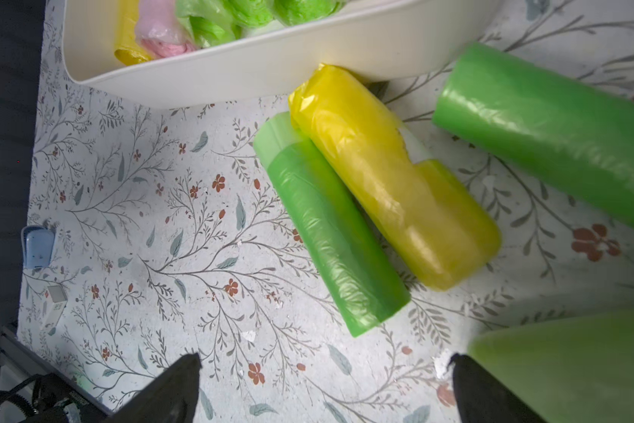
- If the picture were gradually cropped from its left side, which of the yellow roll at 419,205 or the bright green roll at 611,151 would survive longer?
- the bright green roll
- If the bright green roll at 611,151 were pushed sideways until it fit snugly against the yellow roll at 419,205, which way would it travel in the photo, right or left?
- left
